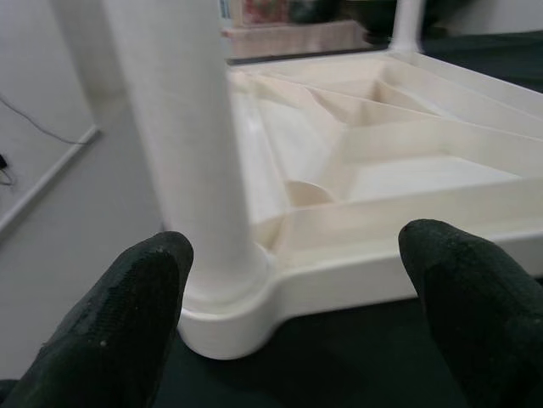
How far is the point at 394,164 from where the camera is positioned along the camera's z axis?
0.307 meters

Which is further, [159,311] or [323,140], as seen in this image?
[323,140]

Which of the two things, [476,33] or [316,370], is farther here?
[476,33]

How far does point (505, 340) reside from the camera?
60 mm

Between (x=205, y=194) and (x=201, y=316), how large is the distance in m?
0.063

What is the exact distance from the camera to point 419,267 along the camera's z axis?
8.6 centimetres

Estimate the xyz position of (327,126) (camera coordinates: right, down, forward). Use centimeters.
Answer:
(4.8, -7.7, 33.7)

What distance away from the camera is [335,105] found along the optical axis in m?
0.381

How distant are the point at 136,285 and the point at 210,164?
64 mm

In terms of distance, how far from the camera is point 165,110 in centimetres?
11.2

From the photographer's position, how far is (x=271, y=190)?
22.2 centimetres

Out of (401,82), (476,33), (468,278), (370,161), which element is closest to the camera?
(468,278)

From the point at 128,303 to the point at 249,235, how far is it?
0.306 feet

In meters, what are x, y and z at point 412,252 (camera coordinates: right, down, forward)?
(0.035, 0.012, 0.091)

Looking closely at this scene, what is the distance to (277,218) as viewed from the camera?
192mm

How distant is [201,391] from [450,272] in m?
0.141

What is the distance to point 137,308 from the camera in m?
0.068

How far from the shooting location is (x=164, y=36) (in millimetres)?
100

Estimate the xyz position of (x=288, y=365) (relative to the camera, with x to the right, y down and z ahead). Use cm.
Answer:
(0.5, 8.1, 17.5)

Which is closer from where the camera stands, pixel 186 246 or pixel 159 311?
pixel 159 311

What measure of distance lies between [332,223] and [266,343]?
0.242ft

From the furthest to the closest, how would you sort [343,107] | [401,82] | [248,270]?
[401,82], [343,107], [248,270]

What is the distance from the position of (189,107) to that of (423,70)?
454 millimetres
